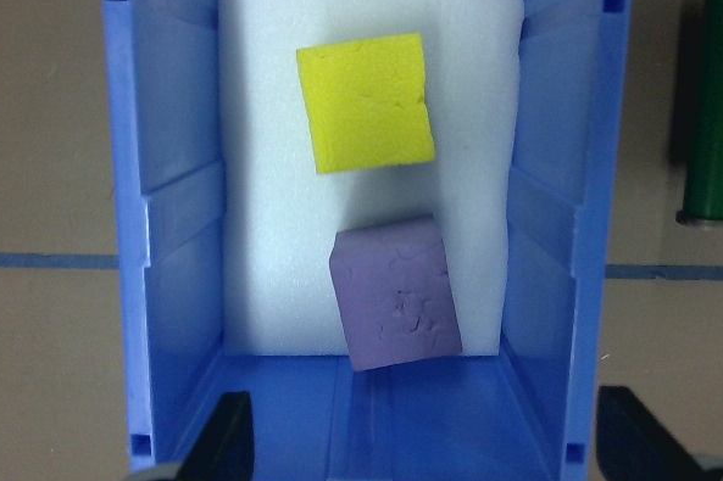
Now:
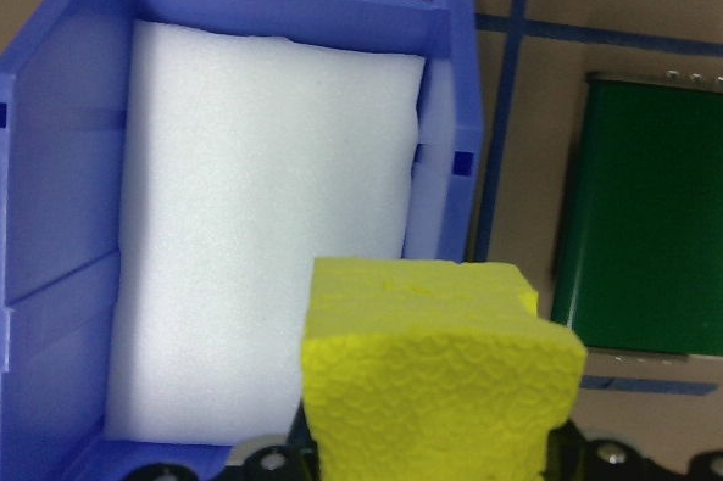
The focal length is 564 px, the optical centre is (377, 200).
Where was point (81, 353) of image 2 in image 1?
[201, 261]
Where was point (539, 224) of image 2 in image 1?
[650, 101]
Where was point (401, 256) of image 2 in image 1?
[514, 143]
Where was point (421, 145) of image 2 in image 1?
[528, 19]
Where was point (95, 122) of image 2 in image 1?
[194, 16]
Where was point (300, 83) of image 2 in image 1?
out of view
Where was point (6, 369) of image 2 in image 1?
[148, 264]
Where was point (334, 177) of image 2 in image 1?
[437, 62]
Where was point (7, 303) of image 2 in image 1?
[144, 192]
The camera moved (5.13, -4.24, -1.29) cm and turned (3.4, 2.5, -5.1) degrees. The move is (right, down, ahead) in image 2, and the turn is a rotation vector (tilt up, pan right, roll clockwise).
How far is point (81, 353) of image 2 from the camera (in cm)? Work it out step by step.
Same point in image 1: (201, 261)
Lens distortion: small
With the camera's turn undone = (201, 261) rotated by (-3.4, -2.5, 5.1) degrees = (166, 279)
Disparity in x = 166 - 81 = 85 px
Pixels from centre = 166 - 377 = -211 px
Depth = (focal length * move right - pixels from centre * move ahead) / disparity = (564 * 5.13 - (-211) * (-1.29)) / 85 = (2893.32 - 272.19) / 85 = 2621.13 / 85 = 30.8 cm
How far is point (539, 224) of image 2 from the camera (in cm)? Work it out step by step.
Same point in image 1: (650, 101)
Lens distortion: small
With the camera's turn undone = (650, 101) rotated by (-3.4, -2.5, 5.1) degrees = (624, 160)
Disparity in x = 624 - 539 = 85 px
Pixels from centre = 624 - 377 = 247 px
Depth = (focal length * move right - pixels from centre * move ahead) / disparity = (564 * 5.13 - 247 * (-1.29)) / 85 = (2893.32 - (-318.63)) / 85 = 3211.95 / 85 = 37.8 cm
